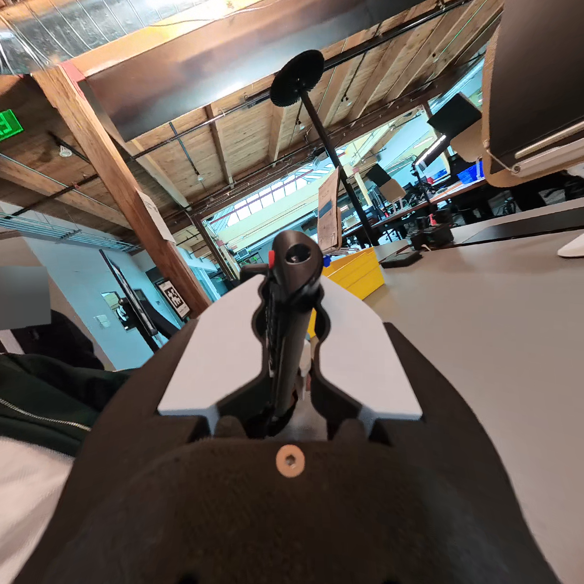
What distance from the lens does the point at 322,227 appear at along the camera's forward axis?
4.999 ft

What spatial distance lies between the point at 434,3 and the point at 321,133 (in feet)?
14.966

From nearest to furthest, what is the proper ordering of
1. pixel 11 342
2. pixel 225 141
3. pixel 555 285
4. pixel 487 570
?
pixel 487 570 → pixel 555 285 → pixel 11 342 → pixel 225 141

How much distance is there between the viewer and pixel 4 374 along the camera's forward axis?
0.295 meters

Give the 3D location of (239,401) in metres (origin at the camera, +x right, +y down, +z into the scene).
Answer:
(-0.014, 0.030, 0.068)

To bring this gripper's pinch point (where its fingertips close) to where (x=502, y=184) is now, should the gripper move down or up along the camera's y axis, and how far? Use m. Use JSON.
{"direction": "up", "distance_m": 0.155}

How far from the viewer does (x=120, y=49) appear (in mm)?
1837

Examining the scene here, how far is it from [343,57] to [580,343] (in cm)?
471.0

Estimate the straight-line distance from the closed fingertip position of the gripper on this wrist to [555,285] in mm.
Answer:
357

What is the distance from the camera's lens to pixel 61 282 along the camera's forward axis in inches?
136.40

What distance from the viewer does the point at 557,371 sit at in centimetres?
20.2

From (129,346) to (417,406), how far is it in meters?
4.985

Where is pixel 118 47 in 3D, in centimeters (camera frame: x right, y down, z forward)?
(-128.1, -180.4, 180.9)

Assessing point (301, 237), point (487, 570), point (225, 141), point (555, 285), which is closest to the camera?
point (487, 570)

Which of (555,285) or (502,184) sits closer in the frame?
(555,285)

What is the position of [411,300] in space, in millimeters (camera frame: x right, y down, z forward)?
(230, 17, 470)

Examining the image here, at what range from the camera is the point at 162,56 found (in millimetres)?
1989

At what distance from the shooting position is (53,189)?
3.268 metres

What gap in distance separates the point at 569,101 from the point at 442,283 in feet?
0.921

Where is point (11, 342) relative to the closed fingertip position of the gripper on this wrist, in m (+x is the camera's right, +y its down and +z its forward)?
(-0.703, 0.132, 0.468)

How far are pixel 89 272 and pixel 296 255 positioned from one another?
17.535 ft

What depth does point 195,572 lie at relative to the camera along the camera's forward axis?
3.8cm

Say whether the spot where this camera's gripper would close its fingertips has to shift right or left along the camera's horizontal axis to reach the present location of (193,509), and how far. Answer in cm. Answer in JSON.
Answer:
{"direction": "left", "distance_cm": 1.7}

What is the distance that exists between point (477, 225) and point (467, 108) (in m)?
1.390

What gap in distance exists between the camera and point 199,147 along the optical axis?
4348 mm

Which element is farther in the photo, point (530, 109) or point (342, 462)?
point (530, 109)

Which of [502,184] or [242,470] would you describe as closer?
[242,470]
